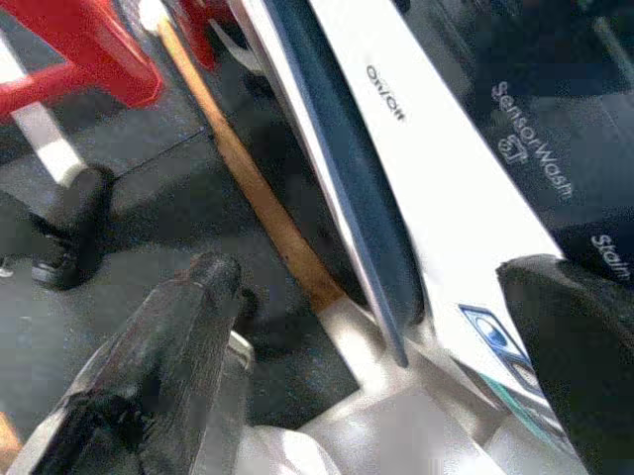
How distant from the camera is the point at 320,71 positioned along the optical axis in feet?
0.453

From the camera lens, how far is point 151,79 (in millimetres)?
602

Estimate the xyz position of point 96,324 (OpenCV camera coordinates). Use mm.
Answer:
(-340, 141, 614)

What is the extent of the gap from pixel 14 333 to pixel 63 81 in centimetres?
38.5

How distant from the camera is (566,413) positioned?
3.19 inches

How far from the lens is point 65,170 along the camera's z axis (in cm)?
61.2

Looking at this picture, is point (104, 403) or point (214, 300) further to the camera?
point (214, 300)

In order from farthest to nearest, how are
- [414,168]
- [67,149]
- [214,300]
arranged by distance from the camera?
[67,149], [414,168], [214,300]

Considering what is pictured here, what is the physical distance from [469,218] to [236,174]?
1.927ft

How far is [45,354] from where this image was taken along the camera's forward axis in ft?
1.998

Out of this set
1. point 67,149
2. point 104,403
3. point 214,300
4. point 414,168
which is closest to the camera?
point 104,403

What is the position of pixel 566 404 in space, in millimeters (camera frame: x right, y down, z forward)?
(50, 35, 81)

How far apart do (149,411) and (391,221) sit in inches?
5.09

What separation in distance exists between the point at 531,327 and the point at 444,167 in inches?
1.90

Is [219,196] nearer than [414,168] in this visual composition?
No

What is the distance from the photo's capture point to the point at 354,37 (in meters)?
0.119

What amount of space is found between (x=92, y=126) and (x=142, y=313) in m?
0.654

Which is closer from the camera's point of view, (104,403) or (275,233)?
(104,403)

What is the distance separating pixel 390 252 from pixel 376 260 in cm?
1.7

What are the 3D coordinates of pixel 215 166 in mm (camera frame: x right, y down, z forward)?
(-160, -104, 629)

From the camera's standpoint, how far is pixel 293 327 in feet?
2.096

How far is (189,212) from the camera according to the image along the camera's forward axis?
0.626 m

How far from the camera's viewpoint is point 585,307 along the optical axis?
7.1 centimetres
